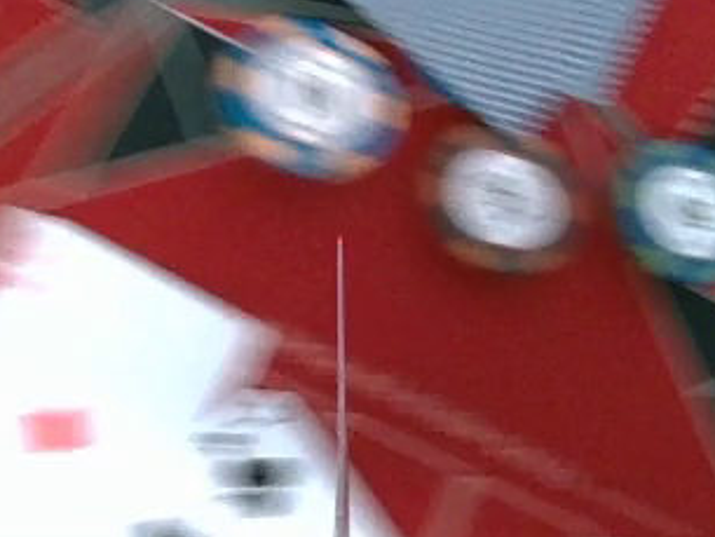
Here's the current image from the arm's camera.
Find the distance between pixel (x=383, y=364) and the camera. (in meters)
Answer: Somewhere near 0.231 m.
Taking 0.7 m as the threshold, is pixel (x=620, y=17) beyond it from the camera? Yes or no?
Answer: no
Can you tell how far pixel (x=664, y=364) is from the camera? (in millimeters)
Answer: I'd estimate 252 mm.
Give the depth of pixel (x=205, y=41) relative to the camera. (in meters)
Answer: 0.244 m from the camera.
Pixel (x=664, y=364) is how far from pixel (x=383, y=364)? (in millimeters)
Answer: It comes to 80 mm.
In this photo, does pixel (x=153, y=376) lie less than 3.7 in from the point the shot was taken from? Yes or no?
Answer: no
